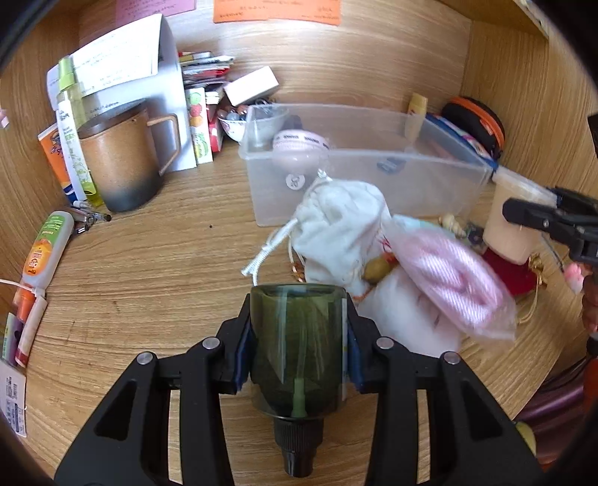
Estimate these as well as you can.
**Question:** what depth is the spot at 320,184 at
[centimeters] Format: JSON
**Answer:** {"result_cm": 16.6}

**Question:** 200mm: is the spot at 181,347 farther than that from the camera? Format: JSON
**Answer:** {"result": false}

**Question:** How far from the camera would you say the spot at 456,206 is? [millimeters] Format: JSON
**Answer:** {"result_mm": 224}

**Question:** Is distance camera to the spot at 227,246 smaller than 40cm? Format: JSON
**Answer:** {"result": true}

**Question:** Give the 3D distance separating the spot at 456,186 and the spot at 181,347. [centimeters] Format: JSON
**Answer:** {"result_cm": 28.3}

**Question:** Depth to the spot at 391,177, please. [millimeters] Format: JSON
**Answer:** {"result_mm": 183}

